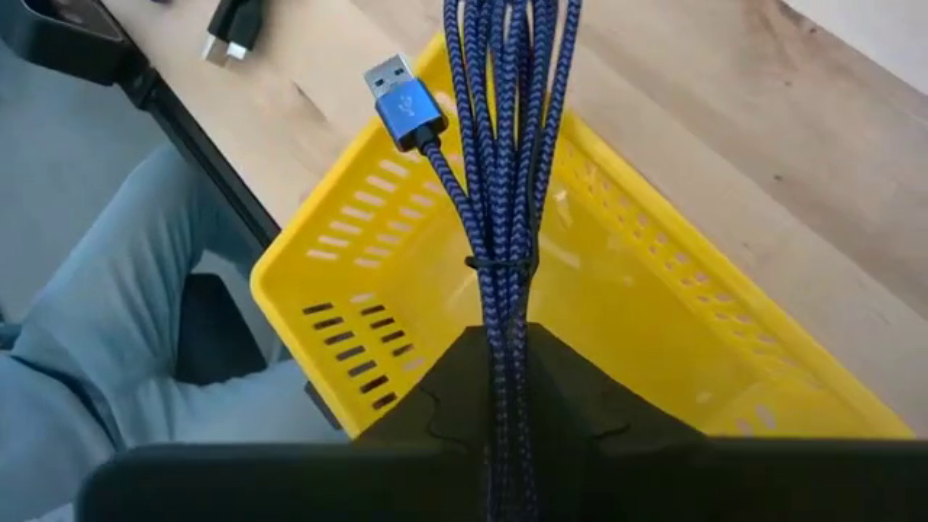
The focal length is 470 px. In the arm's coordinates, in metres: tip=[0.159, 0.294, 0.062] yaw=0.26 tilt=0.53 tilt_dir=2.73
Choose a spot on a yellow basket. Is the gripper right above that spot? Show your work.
Yellow basket: at (366, 283)
Going straight down, the gripper lands at: (572, 306)
Gap right in the picture ≈ -0.081 m
Gap up in the picture ≈ 0.007 m
Picture right, in the arm's axes = (cos(yaw), sin(yaw)) = (cos(0.26), sin(0.26)) = (0.966, 0.257)
Picture up, in the arm's axes = (-sin(yaw), cos(yaw)) = (-0.257, 0.966)
Move = gap right * picture right + gap up * picture up = -0.081 * (0.966, 0.257) + 0.007 * (-0.257, 0.966) = (-0.080, -0.014) m
Goal = tip + move = (0.159, 0.294) + (-0.080, -0.014) = (0.079, 0.280) m
Distance to move = sqrt((-0.080)^2 + (-0.014)^2) = 0.081 m
Lined up (within 0.02 m)? 0.081 >= 0.02, so no
